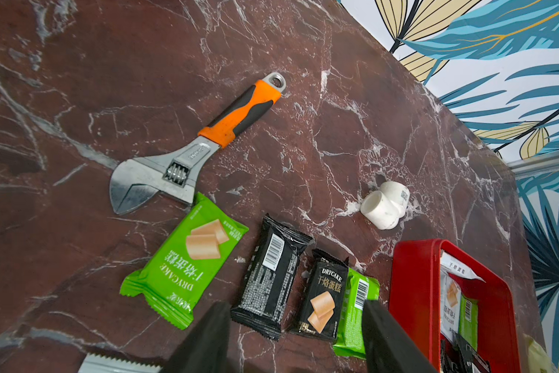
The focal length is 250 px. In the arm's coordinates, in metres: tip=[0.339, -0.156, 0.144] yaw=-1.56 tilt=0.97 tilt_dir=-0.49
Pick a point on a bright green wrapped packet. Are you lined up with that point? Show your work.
Bright green wrapped packet: at (187, 260)
Going straight down, the gripper lands at: (205, 289)
Offset right in the picture ≈ -0.016 m
Offset up in the picture ≈ 0.018 m
Picture right, in the arm's axes = (cos(yaw), sin(yaw)) = (cos(-1.56), sin(-1.56)) = (0.011, -1.000)
Picture up, in the arm's axes = (-sin(yaw), cos(yaw)) = (1.000, 0.011)
Move = offset right × picture right + offset up × picture up = -0.016 × (0.011, -1.000) + 0.018 × (1.000, 0.011) = (0.018, 0.016) m
Target = tip + move = (0.339, -0.156) + (0.018, 0.016) = (0.357, -0.140) m
Length of the move = √(0.018² + 0.016²) = 0.024 m
Lined up (within 0.02 m)? 0.024 ≥ 0.02, so no
